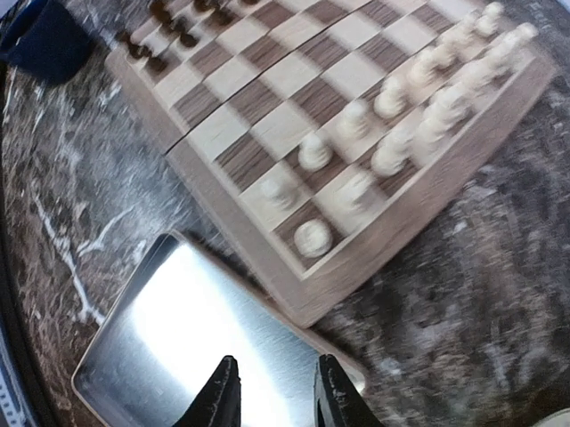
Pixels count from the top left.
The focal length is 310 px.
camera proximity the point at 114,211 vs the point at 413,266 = the point at 413,266
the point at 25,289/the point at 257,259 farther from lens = the point at 25,289
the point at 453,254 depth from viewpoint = 6.9 inches
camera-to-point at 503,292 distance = 6.5 inches
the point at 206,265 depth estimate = 7.9 inches
